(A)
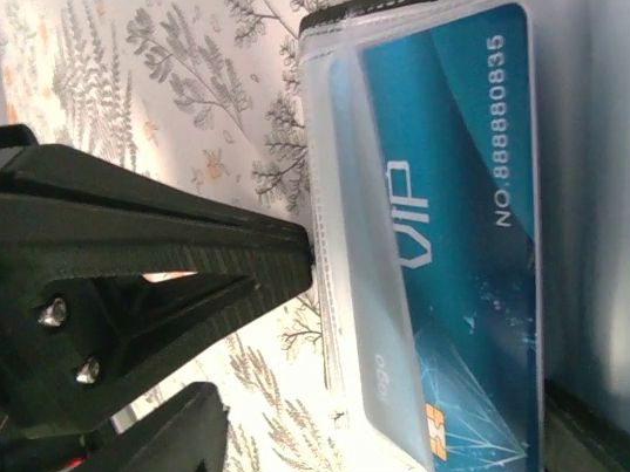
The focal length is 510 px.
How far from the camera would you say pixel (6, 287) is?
The distance between the lens and pixel (6, 287) is 0.119 m.

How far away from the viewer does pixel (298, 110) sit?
The photo places pixel (298, 110) at a depth of 0.141 m.

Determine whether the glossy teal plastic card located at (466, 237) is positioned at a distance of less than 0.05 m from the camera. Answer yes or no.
no

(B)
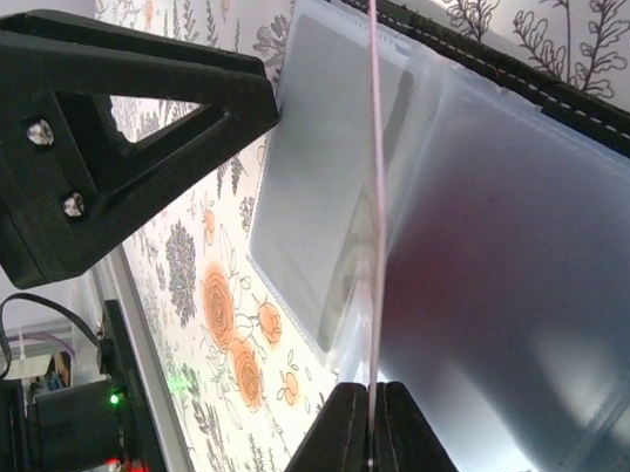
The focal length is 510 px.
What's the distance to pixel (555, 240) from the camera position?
The distance from the camera to pixel (555, 240) is 0.086 m.

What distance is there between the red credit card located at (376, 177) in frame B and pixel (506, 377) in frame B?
The distance from the red credit card located at (376, 177) in frame B to pixel (506, 377) in frame B is 0.058 m.

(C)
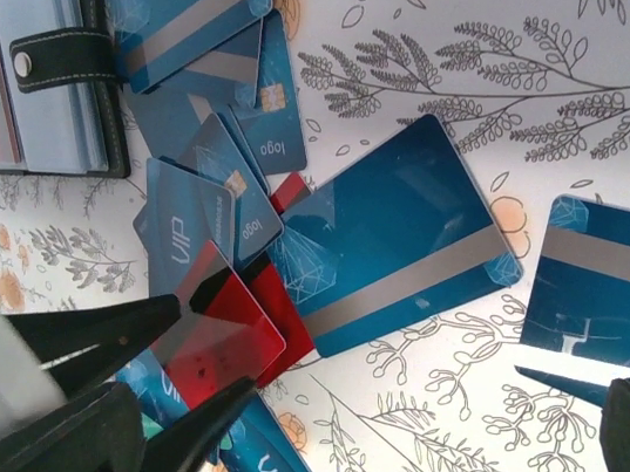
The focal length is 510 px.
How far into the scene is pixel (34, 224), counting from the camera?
The photo places pixel (34, 224) at a depth of 0.318 m.

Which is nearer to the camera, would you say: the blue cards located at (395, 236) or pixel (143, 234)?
Weighing the blue cards located at (395, 236) against pixel (143, 234) for camera distance, the nearer is the blue cards located at (395, 236).

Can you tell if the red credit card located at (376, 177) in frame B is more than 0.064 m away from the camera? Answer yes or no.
yes

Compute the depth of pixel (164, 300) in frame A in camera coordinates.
From the lens, pixel (164, 300) in frame A is about 0.160 m away.

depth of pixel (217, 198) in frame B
The camera depth at pixel (217, 198) in frame B is 0.243 m.

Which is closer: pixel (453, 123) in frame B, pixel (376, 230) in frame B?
Of the two, pixel (453, 123) in frame B and pixel (376, 230) in frame B, the one nearest the camera is pixel (453, 123) in frame B.

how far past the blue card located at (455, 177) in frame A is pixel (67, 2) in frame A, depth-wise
The front-to-back separation from the blue card located at (455, 177) in frame A back to pixel (67, 2) in frame A is 0.218 m.

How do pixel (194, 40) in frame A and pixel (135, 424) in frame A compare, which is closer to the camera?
Comparing how far pixel (194, 40) in frame A and pixel (135, 424) in frame A are from the camera, the nearer is pixel (135, 424) in frame A.

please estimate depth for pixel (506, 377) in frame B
From the lens, pixel (506, 377) in frame B is about 0.095 m away.

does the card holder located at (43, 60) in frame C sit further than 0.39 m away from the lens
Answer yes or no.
no

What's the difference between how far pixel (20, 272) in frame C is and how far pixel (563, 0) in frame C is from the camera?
Measured from the camera, pixel (20, 272) in frame C sits behind pixel (563, 0) in frame C by 0.235 m.

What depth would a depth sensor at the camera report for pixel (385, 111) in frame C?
Pixel (385, 111) in frame C is at a depth of 0.150 m.

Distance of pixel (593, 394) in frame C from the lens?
The camera depth at pixel (593, 394) in frame C is 0.129 m.

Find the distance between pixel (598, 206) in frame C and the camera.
Seen from the camera, pixel (598, 206) in frame C lies at a depth of 0.117 m.

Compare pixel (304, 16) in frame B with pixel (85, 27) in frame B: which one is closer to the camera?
Between pixel (304, 16) in frame B and pixel (85, 27) in frame B, the one more in the foreground is pixel (304, 16) in frame B.

